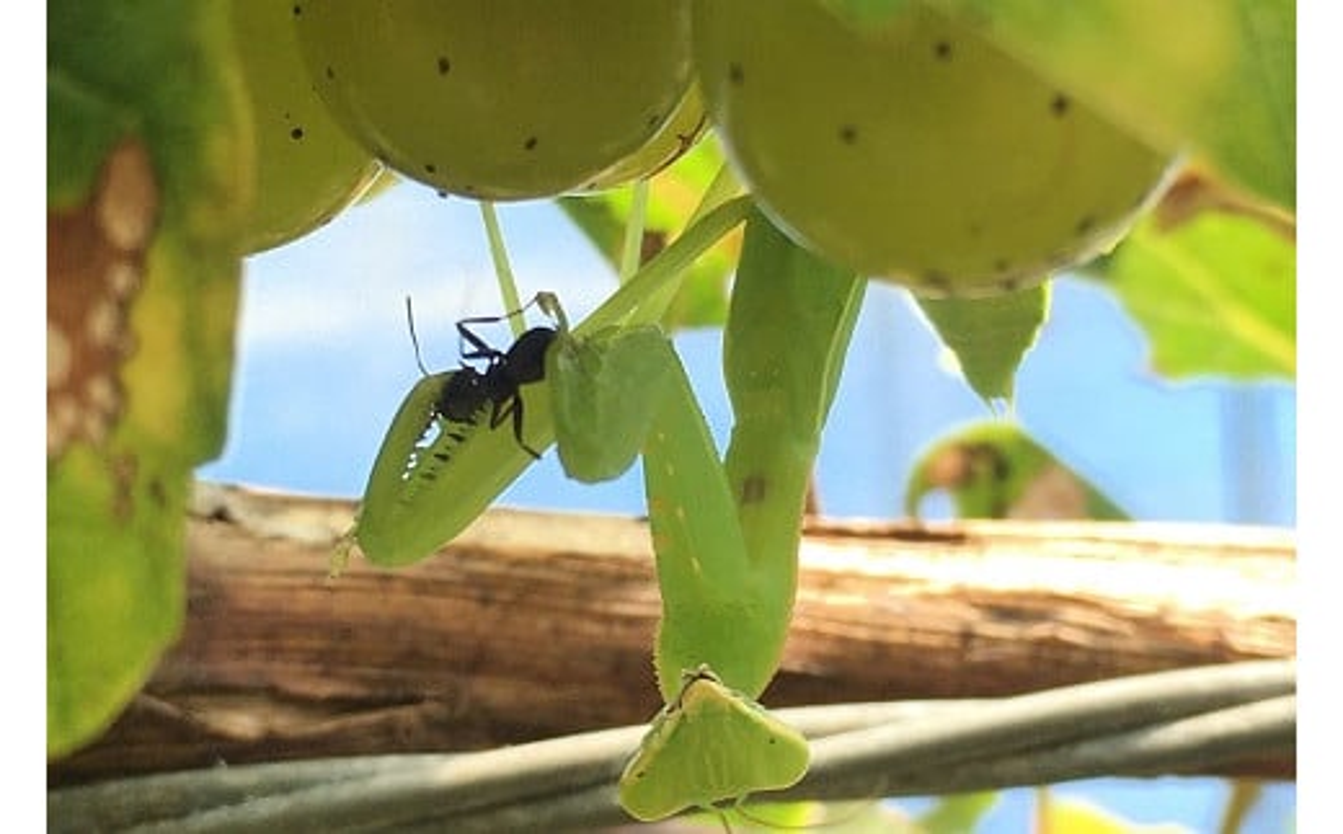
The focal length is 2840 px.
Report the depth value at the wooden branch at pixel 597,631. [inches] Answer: The depth is 7.4 inches.
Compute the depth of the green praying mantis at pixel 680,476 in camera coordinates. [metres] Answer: It's roughly 0.138 metres from the lens.
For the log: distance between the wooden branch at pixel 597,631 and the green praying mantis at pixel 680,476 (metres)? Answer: Close to 0.053 metres.
